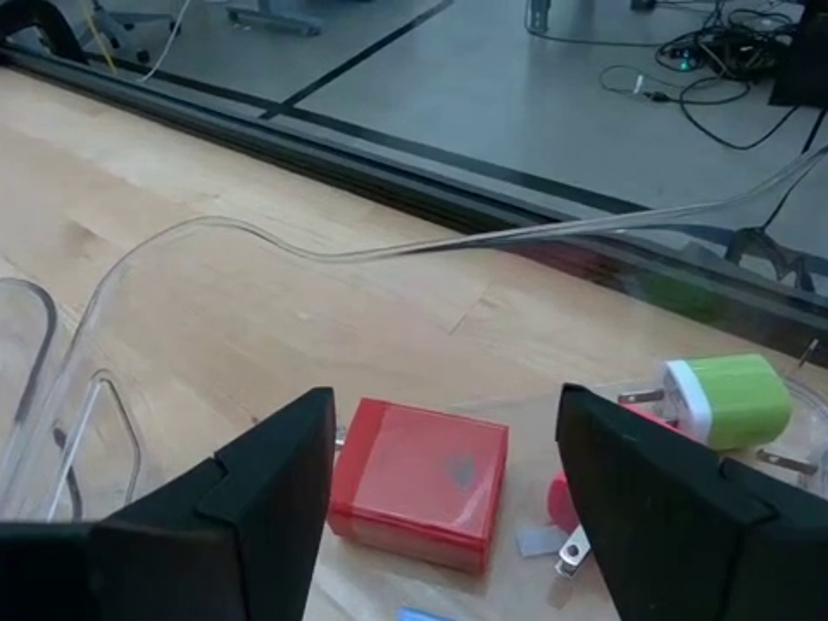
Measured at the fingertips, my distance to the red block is 8.4 cm.
